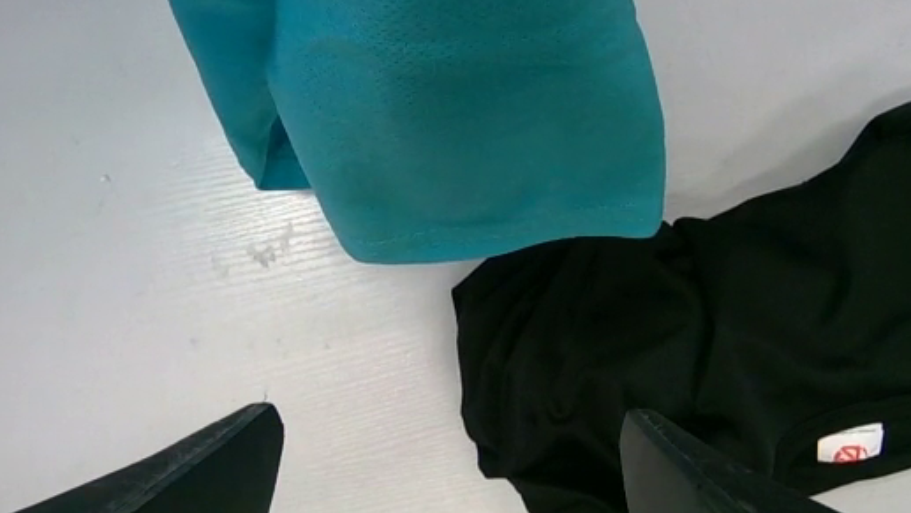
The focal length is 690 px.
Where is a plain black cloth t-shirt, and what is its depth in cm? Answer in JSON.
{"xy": [864, 297], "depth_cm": 32.5}
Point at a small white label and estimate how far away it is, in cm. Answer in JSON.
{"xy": [857, 445], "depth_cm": 33.9}
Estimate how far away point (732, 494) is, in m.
0.10
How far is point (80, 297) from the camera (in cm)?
39.4
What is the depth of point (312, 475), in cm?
39.0
